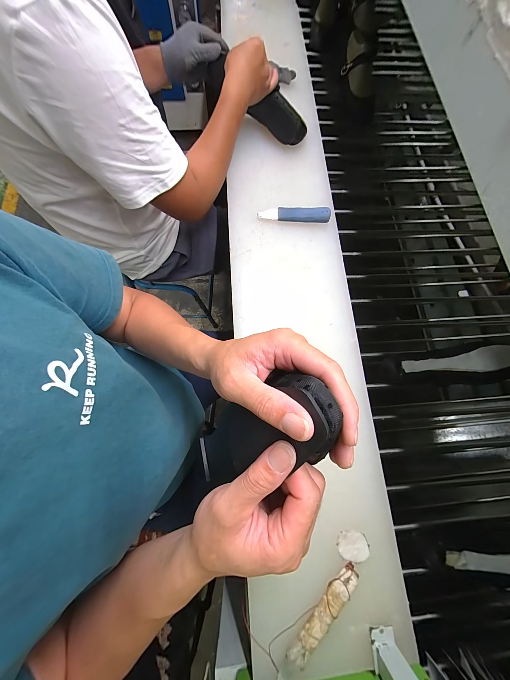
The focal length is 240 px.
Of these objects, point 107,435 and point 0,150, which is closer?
point 107,435

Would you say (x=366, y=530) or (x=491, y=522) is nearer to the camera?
(x=366, y=530)

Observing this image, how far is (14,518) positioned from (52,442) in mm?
49

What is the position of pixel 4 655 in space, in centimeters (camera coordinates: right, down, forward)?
(-15.9, 20.1, 15.0)

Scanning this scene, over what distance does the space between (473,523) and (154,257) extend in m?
0.882

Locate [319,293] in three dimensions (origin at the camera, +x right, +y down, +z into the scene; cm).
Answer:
(13.1, -9.5, 48.2)

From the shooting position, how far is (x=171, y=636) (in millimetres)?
505

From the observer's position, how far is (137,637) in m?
0.225

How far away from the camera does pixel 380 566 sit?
359mm

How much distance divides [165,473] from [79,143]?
0.445 metres

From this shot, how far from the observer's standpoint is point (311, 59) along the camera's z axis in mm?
756

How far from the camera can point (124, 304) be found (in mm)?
345

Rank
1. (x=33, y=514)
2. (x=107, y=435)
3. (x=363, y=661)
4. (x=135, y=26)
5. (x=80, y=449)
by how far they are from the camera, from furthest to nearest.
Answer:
(x=135, y=26), (x=363, y=661), (x=107, y=435), (x=80, y=449), (x=33, y=514)

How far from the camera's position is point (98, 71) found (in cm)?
26.8

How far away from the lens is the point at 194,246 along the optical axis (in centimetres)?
67.0

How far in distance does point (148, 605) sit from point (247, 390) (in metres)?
0.229

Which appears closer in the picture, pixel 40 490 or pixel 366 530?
pixel 40 490

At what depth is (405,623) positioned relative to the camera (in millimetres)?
342

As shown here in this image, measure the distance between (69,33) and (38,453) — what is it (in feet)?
1.332

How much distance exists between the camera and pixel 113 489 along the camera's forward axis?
22.7 centimetres

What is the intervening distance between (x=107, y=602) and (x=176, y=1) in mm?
1893

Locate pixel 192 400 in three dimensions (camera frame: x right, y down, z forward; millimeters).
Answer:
(-116, 114, 440)

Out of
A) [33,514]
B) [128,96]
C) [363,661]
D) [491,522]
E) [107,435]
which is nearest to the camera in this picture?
[33,514]
